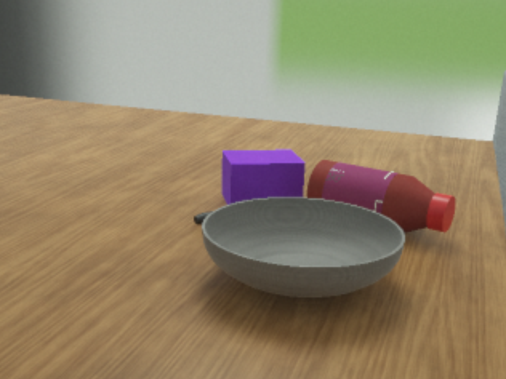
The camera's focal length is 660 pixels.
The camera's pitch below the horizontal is 17 deg.
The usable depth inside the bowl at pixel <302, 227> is 1.3 inches.
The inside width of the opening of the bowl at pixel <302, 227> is 5.2 inches.
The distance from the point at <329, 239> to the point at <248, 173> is 4.8 inches.
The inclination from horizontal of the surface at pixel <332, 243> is 31 deg.
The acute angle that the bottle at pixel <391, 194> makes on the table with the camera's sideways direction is 34 deg.
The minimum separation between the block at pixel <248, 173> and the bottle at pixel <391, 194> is 0.7 inches.
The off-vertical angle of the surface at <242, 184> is 0 deg.
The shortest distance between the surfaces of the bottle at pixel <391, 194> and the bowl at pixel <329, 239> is 1.7 inches.
